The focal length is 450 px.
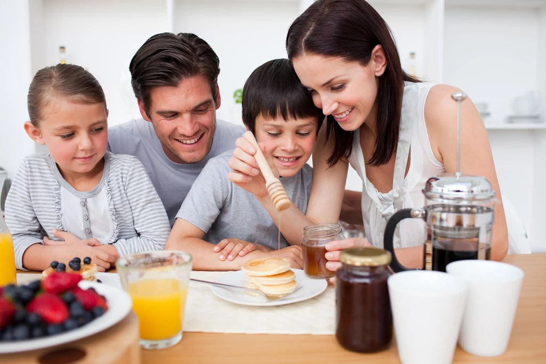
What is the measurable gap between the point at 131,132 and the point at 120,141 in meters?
0.08

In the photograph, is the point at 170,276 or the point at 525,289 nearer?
the point at 170,276

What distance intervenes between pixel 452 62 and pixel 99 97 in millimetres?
2627

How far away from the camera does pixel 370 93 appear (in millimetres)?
1430

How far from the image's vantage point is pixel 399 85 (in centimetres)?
148

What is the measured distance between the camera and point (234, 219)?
1748 millimetres

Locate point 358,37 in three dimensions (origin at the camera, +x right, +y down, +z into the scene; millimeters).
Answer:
(256, -437, 1367)

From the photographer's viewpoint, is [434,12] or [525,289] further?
[434,12]

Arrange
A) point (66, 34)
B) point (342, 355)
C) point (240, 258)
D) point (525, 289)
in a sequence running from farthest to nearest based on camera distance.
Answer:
point (66, 34) > point (240, 258) > point (525, 289) > point (342, 355)

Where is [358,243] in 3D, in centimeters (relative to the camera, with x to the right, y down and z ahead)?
(22, 16, 118)

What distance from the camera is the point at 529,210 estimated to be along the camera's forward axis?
11.4 ft

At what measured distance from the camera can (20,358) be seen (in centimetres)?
61

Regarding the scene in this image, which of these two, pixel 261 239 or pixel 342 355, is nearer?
pixel 342 355

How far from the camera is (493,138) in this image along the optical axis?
11.1ft

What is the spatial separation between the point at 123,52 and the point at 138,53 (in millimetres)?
1342

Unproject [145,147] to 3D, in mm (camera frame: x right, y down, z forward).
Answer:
(-599, -165, 2137)

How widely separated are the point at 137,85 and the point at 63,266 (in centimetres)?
99

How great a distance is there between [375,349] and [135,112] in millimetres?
2685

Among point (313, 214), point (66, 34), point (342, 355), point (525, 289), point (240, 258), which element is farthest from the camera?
point (66, 34)

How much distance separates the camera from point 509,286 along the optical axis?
2.35 ft

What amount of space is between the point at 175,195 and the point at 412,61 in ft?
6.46

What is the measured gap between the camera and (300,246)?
1.52 m

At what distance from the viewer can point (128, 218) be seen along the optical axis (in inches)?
68.0
